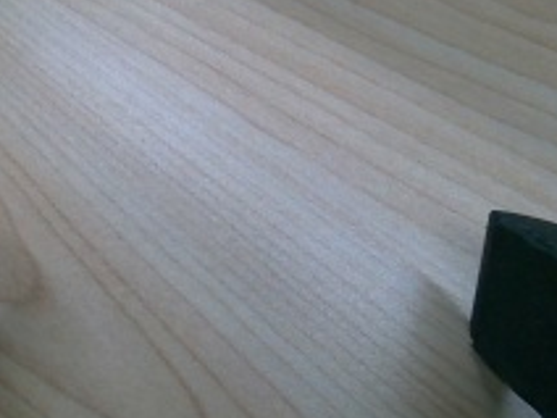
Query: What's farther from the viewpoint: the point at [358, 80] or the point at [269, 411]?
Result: The point at [358, 80]
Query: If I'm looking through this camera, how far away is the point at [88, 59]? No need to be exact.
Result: 12 centimetres
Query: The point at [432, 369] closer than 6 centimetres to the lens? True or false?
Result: False
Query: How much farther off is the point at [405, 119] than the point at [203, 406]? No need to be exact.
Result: 3 centimetres
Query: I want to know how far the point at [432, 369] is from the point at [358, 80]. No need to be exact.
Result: 6 centimetres
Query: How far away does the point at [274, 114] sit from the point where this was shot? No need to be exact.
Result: 12 centimetres
